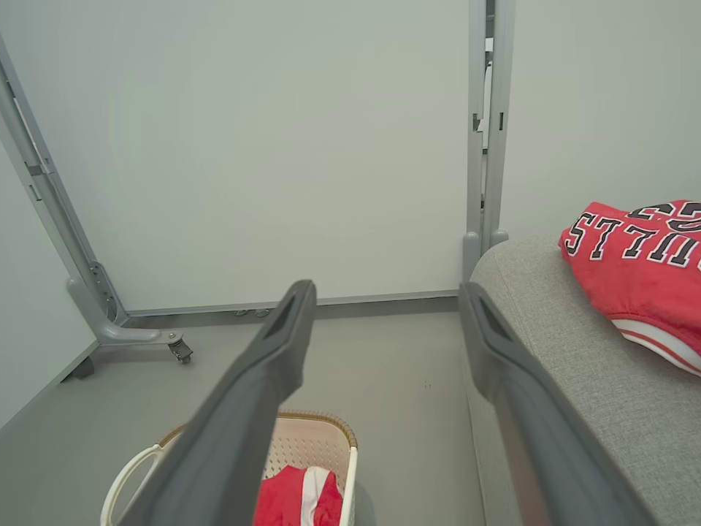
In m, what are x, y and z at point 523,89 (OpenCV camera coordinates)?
(0.345, -0.348, 0.691)

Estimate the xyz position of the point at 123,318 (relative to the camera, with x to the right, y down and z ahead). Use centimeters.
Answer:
(-63.3, 15.5, 103.2)

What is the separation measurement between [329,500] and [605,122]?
850 mm

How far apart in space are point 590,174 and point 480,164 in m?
0.243

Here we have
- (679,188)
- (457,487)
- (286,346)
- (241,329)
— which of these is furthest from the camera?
(241,329)

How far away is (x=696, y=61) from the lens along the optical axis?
62.7 cm

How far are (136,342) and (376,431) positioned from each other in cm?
63.0

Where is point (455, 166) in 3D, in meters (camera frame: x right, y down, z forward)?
(0.230, -0.212, 0.774)

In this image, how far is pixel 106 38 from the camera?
0.729 metres

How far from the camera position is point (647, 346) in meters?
0.257

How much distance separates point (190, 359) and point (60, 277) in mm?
337

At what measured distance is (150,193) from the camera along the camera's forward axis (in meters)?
0.870

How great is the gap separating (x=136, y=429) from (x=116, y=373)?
23.3 cm

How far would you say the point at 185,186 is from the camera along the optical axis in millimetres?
856

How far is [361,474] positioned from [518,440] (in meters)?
0.616

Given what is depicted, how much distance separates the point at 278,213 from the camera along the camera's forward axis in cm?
86.4

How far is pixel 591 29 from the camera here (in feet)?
2.068

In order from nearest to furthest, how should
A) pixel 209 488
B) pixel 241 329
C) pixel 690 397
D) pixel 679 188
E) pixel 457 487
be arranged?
1. pixel 209 488
2. pixel 690 397
3. pixel 457 487
4. pixel 679 188
5. pixel 241 329

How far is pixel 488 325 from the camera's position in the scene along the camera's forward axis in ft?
0.291

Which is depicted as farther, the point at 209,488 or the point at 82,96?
the point at 82,96

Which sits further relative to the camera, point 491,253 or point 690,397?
point 491,253

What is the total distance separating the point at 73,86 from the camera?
77.7 cm

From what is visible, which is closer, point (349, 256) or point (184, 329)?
point (349, 256)
